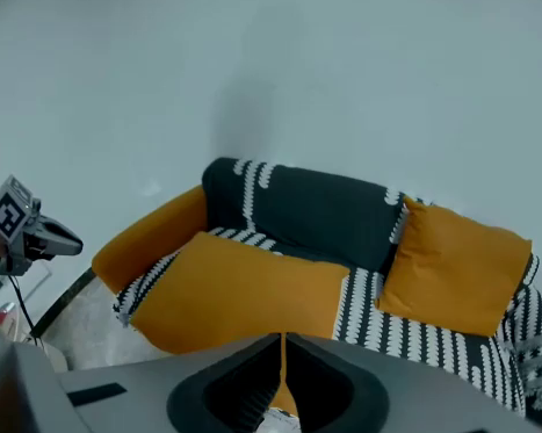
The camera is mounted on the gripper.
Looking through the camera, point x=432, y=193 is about 45 cm away.
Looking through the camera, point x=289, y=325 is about 31 cm away.
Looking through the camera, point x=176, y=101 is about 72 cm away.
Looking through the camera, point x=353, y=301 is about 45 cm away.
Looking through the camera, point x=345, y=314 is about 42 cm away.
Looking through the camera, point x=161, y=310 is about 35 cm away.
